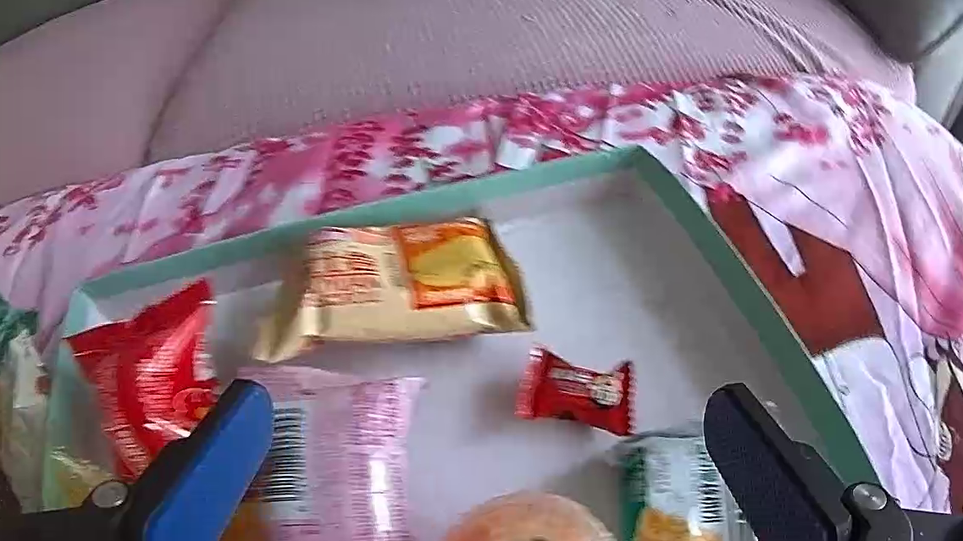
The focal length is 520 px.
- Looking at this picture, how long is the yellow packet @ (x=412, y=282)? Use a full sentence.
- The object referred to as the yellow packet @ (x=412, y=282) is roughly 9.2 cm long.
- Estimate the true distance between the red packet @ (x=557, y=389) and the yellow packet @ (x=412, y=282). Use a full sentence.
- The direct distance between the red packet @ (x=557, y=389) and the yellow packet @ (x=412, y=282) works out to 6.4 cm.
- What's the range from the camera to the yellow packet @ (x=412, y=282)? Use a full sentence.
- The distance between the lens and the yellow packet @ (x=412, y=282) is 18.7 cm.
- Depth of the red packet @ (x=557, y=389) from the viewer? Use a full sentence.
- From the look of it, the red packet @ (x=557, y=389) is 17.6 cm from the camera.
